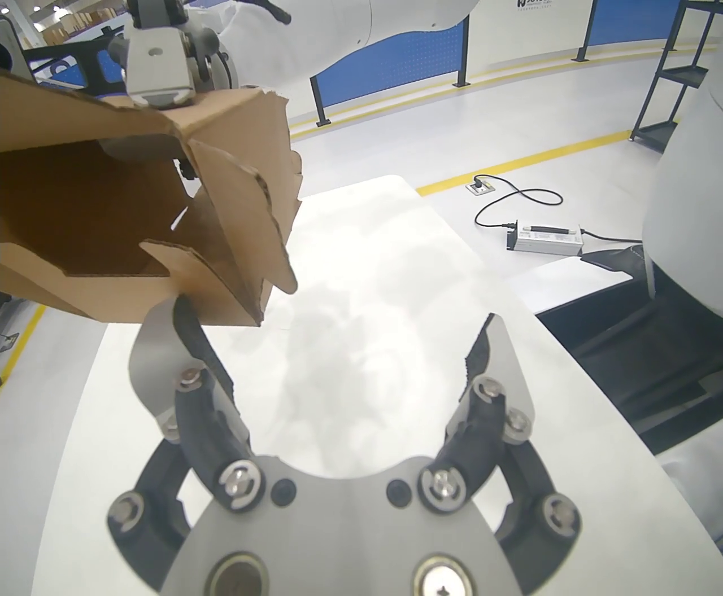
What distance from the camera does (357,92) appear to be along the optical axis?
255.9 cm

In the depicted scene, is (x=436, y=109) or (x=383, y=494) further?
(x=436, y=109)

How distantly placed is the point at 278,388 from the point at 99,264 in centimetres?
23.3

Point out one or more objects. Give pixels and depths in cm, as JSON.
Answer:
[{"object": "brown corrugated cardboard carton", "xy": [73, 209], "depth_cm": 10.2}]

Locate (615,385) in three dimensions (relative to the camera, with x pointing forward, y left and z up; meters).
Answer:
(0.517, -0.553, -0.168)

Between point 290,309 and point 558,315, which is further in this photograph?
point 558,315

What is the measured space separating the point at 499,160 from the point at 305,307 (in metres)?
1.871

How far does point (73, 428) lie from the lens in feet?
1.042

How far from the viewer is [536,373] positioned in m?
0.274

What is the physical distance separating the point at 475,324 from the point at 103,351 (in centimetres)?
53.4

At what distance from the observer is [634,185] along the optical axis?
50.37 inches

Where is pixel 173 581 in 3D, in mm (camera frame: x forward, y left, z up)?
(43, 31, -50)

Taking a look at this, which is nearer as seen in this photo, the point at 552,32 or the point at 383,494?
the point at 383,494

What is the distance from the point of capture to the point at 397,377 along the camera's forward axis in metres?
0.297

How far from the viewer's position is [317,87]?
2424mm

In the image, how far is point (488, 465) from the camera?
0.061 meters

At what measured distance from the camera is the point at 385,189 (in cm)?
56.2

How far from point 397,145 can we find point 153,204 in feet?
7.543
